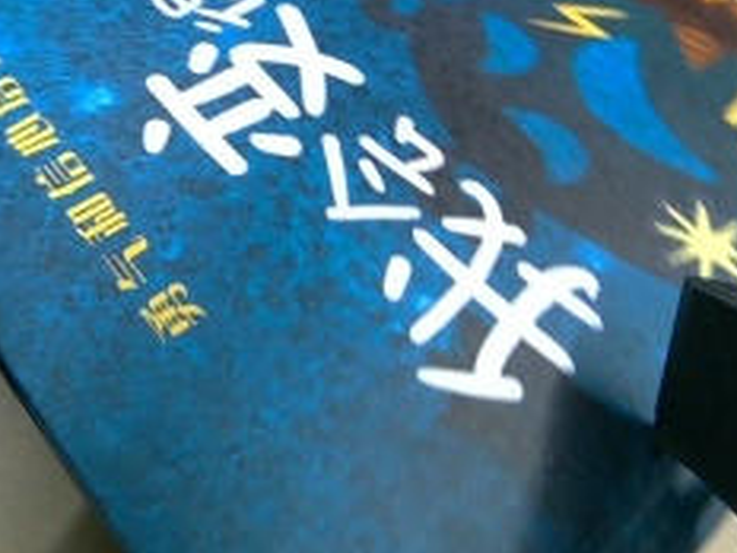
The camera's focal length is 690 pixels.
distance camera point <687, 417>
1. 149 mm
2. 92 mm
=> 2. 92 mm
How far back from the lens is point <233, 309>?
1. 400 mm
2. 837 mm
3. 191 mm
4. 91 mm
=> 4. 91 mm
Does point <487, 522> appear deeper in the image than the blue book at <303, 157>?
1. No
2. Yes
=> 1. No
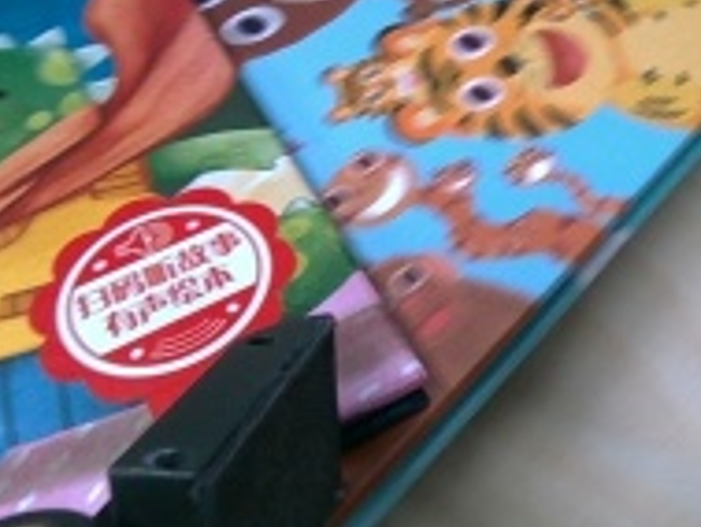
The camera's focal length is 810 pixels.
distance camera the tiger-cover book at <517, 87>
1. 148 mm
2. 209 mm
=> 1. 148 mm
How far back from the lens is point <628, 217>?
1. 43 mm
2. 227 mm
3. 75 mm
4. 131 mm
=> 4. 131 mm
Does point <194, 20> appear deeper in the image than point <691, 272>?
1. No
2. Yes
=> 2. Yes
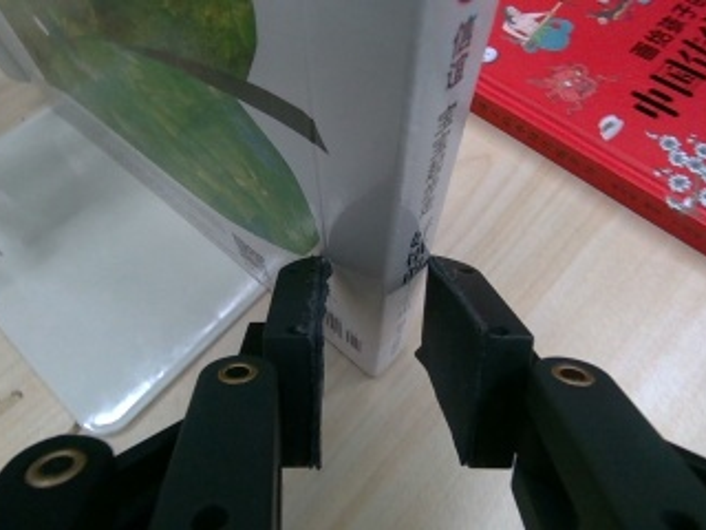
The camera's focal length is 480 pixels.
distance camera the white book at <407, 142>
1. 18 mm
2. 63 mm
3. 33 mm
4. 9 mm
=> 2. 63 mm
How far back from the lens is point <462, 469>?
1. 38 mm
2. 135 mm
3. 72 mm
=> 2. 135 mm
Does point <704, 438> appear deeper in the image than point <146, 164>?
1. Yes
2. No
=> 2. No
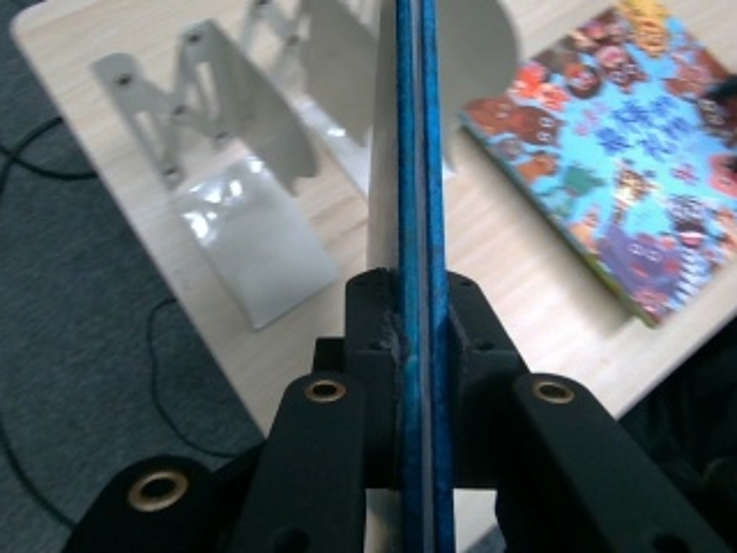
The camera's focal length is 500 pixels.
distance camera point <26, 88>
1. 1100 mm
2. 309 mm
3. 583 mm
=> 1. 1100 mm
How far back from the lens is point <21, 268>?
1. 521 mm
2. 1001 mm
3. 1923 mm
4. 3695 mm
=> 2. 1001 mm
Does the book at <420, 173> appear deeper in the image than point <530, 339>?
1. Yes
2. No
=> 2. No
